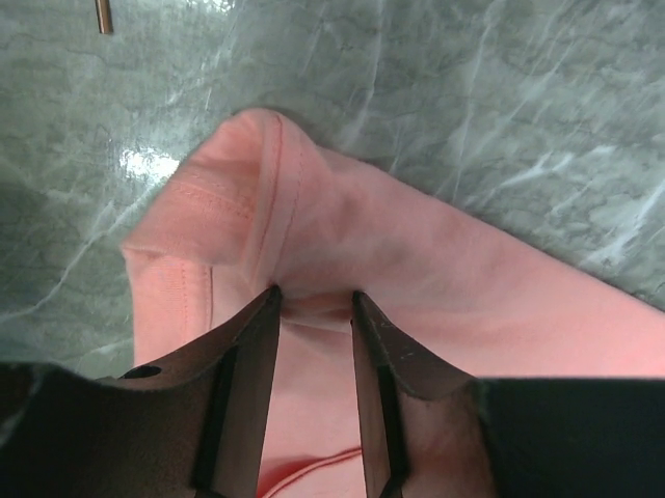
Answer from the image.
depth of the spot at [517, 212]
15.5 cm
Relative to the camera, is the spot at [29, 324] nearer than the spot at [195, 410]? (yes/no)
No
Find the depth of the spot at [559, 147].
14.3 cm
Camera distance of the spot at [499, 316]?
17.4 cm
